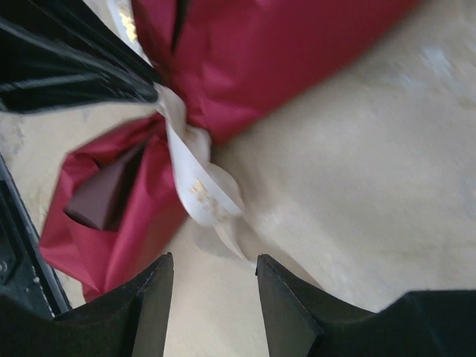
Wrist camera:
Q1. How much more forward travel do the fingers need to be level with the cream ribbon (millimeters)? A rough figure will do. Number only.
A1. 51

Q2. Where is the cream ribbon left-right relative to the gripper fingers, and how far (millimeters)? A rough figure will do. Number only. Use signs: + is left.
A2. 4

